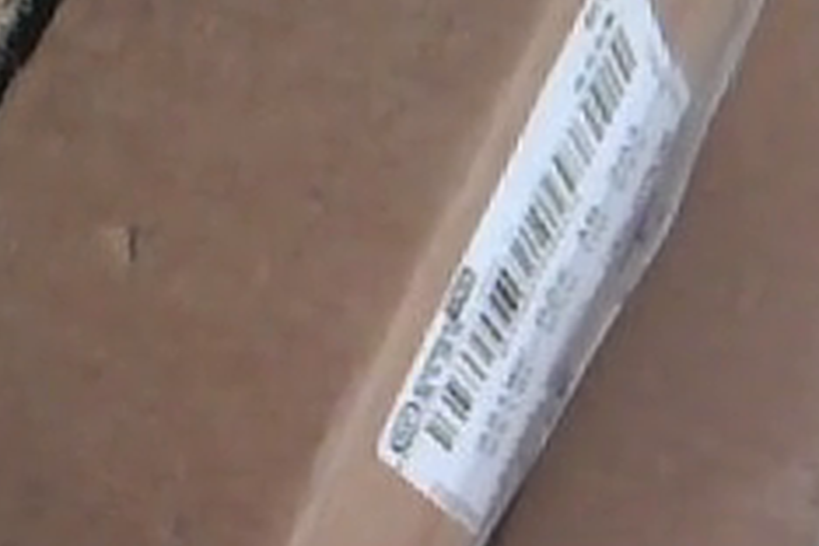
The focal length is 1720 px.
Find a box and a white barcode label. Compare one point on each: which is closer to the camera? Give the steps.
Box: pixel (26, 299), depth ~ 22.5 cm
White barcode label: pixel (568, 201), depth ~ 24.9 cm
Comparison: 22.5 < 24.9
Closer: box
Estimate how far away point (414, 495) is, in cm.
23.8
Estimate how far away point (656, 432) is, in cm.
31.2
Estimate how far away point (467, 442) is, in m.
0.25
